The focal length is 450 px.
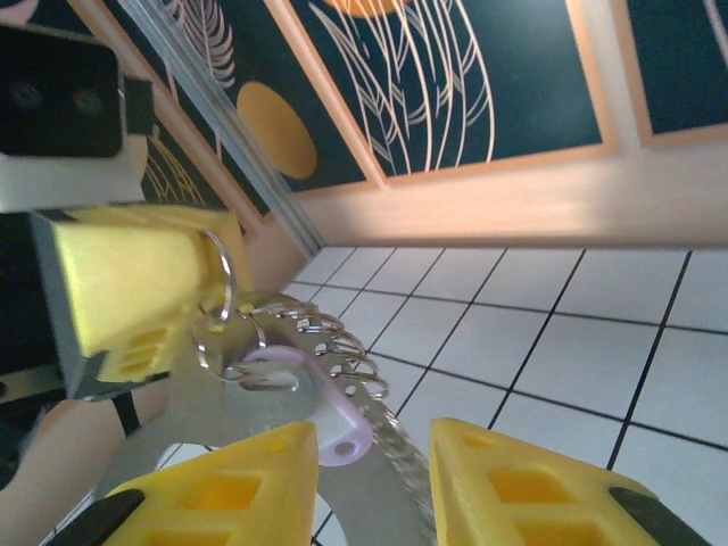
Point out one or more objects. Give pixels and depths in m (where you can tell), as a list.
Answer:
- keyring (233, 341)
- key (339, 432): 0.116 m

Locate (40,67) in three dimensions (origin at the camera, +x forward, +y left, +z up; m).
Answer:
(0.147, 0.107, 0.069)

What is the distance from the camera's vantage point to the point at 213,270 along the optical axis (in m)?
0.112

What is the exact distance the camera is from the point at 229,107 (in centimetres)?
77.5

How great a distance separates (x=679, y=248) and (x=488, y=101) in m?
0.245

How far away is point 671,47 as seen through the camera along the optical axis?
0.355 metres

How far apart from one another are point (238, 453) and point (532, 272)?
49.7 centimetres

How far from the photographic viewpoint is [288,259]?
89.7 cm

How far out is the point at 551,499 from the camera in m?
0.067

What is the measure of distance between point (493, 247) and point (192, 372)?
0.550 metres

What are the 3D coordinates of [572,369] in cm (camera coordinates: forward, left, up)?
(39.9, -18.6, -8.1)

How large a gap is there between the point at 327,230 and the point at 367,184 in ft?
0.645

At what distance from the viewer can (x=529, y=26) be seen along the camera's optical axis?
406 millimetres

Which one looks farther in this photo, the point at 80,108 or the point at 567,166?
the point at 567,166

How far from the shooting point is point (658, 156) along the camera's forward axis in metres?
0.416

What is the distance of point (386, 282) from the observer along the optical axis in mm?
667

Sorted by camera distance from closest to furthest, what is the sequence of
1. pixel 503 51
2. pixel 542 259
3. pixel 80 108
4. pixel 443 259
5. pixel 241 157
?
pixel 80 108 < pixel 503 51 < pixel 542 259 < pixel 443 259 < pixel 241 157

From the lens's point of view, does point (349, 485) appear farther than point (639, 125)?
No
